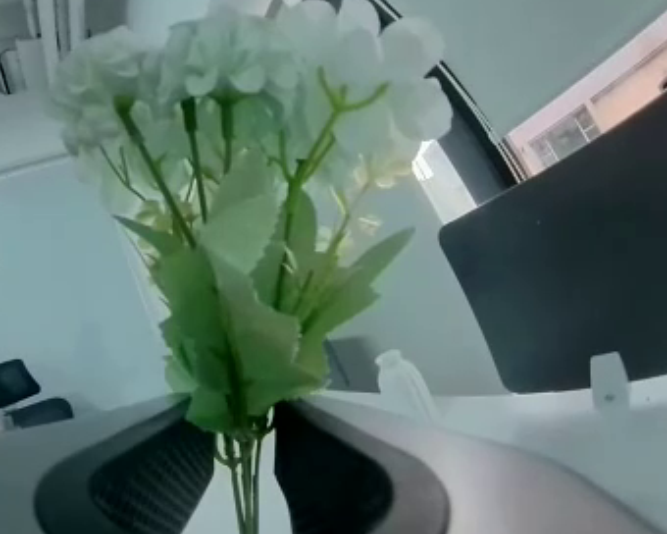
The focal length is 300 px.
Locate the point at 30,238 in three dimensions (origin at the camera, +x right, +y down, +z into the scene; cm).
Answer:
(-155.2, -13.2, 102.6)

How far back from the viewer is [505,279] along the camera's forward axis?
32.2 centimetres

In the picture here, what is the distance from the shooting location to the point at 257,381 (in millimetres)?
89

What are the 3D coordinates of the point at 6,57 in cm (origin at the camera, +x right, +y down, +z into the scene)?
(-189.4, -130.4, 83.9)

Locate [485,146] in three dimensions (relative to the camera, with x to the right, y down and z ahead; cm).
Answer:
(30.2, -22.5, 54.5)

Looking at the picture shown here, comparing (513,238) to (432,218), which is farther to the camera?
(432,218)

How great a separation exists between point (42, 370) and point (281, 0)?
1.756m

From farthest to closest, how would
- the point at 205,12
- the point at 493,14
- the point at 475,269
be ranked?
the point at 205,12, the point at 493,14, the point at 475,269

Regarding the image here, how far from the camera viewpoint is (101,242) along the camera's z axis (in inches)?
49.67

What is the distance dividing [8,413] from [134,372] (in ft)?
2.007

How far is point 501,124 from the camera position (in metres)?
0.467

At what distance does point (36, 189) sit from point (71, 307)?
0.745 meters

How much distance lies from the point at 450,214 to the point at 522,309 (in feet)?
1.001

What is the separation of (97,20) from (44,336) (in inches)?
77.26

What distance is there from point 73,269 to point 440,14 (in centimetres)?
175.0

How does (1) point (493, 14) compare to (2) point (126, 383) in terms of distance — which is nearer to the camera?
(1) point (493, 14)

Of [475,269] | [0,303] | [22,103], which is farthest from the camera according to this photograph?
[22,103]

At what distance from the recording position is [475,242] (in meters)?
0.332

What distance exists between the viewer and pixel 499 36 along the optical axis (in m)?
0.401

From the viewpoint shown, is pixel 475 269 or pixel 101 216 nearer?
pixel 475 269

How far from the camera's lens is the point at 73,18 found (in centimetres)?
83.3

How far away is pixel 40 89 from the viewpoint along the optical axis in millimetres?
1172

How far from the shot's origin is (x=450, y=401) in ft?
1.482
